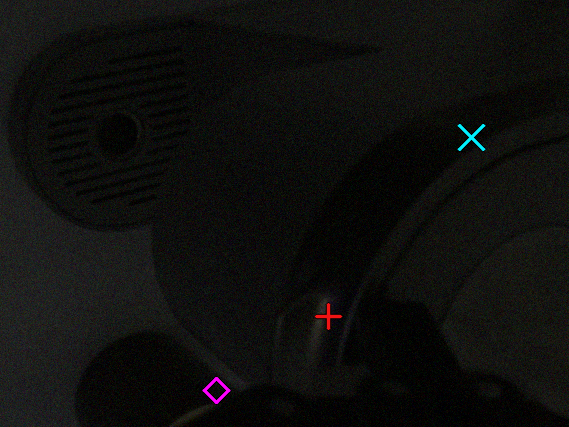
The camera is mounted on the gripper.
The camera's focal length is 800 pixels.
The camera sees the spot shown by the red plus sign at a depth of 17.7 cm.
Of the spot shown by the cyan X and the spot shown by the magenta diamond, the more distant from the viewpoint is the spot shown by the magenta diamond.
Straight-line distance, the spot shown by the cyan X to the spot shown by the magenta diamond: 29.7 cm.
